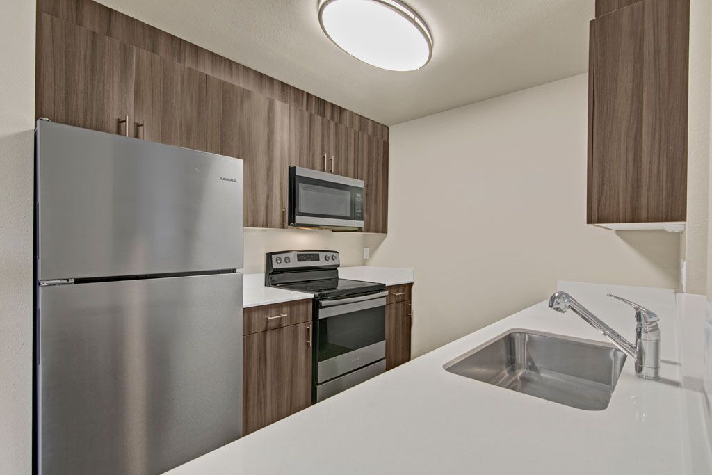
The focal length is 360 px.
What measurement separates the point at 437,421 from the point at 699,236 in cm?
96

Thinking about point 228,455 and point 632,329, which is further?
point 632,329

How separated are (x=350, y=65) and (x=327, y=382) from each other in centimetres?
208

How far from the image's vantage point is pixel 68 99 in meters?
1.50

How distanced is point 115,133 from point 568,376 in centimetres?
220

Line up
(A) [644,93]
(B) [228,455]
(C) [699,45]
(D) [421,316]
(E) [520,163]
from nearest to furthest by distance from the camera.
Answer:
(B) [228,455]
(C) [699,45]
(A) [644,93]
(E) [520,163]
(D) [421,316]

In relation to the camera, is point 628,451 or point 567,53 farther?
point 567,53

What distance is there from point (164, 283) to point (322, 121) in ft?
5.64

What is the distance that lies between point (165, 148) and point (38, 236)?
1.86 ft

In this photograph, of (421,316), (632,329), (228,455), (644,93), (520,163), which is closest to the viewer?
(228,455)

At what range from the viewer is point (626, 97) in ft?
4.17

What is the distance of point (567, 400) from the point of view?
4.09 feet

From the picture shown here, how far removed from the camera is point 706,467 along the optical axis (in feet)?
1.42

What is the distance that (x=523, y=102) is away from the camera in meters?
2.68

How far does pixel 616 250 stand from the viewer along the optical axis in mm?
2281

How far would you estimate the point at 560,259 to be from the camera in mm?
2506

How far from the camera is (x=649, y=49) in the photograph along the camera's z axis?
123cm

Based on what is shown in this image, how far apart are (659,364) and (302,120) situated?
234 centimetres

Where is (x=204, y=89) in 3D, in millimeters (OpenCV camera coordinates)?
(-848, -830, 2000)

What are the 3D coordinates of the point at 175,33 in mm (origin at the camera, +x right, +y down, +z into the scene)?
(-1024, -1156, 2025)

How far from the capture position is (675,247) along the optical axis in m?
2.09

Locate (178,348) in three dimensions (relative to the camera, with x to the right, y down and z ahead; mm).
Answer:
(-786, 489, 1579)

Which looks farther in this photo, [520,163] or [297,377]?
[520,163]
